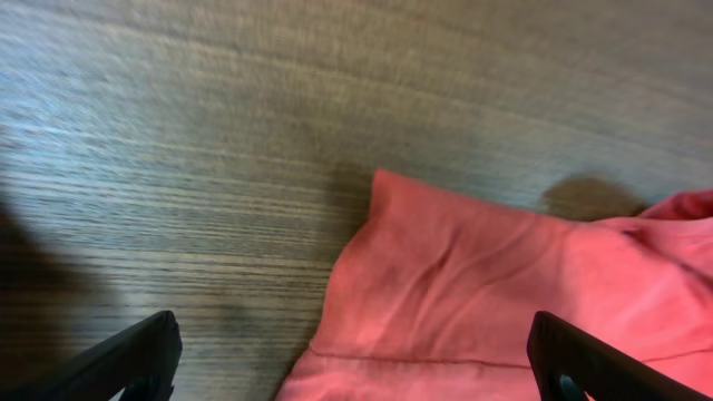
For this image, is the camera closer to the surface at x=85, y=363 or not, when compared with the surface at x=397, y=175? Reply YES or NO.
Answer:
YES
